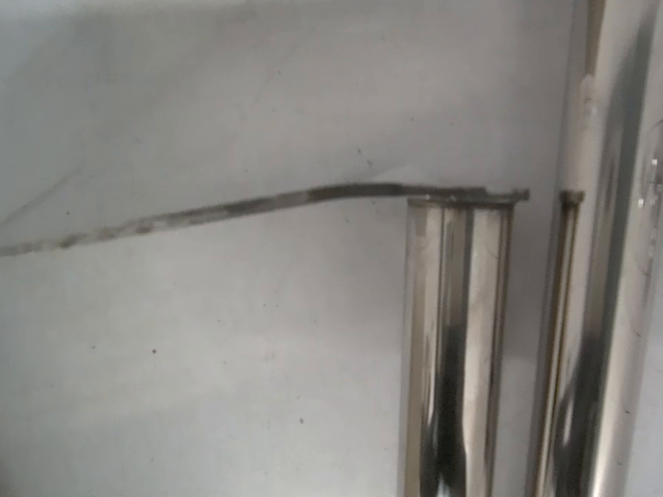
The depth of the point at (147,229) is 13.8 centimetres.
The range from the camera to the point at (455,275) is 11.6 centimetres.
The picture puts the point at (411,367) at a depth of 12.5 centimetres.
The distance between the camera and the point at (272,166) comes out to 12.9 centimetres.
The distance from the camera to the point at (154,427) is 14.4 centimetres.
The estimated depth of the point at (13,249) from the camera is 14.7 centimetres.
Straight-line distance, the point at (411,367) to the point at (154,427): 7.2 centimetres.
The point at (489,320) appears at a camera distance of 11.6 centimetres.
